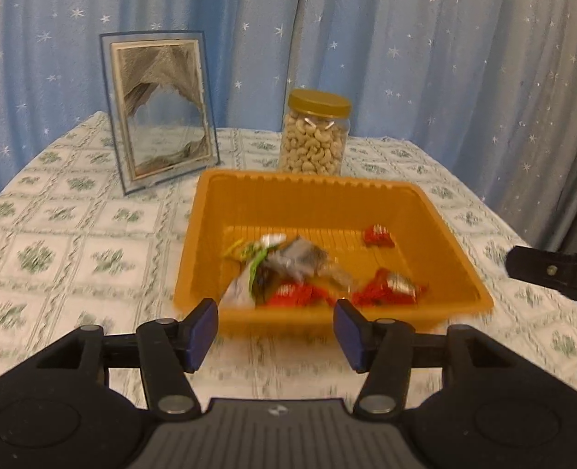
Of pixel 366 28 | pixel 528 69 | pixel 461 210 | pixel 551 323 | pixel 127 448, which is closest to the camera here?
pixel 127 448

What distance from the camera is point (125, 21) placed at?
0.565 m

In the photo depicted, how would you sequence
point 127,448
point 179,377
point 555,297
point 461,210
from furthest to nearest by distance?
point 461,210 → point 555,297 → point 179,377 → point 127,448

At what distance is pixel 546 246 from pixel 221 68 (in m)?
1.376

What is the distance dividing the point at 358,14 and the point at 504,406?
0.829 metres

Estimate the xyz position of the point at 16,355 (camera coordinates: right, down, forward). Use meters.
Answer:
(-0.234, 0.108, 0.215)

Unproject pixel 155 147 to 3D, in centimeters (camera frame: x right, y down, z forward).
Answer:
(-18.2, -11.9, 43.5)

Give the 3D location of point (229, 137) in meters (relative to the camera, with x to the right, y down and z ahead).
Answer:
(-0.119, -0.195, 0.667)

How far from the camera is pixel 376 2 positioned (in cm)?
64.1

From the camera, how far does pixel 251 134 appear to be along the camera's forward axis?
2.296 feet

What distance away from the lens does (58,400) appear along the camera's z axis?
5.2 cm

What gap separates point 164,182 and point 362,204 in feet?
0.914

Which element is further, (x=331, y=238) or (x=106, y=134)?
(x=106, y=134)

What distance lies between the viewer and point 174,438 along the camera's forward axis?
1.98 inches

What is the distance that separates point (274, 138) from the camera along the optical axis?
0.696 metres

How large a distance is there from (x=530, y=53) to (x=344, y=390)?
102.2 centimetres

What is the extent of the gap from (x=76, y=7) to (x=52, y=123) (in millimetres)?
288

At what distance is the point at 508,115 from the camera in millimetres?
784

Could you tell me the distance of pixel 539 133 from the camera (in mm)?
967

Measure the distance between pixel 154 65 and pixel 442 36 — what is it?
734 mm

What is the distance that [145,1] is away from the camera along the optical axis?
55.0cm

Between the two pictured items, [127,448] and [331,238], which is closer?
[127,448]

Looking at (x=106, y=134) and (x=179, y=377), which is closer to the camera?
(x=179, y=377)
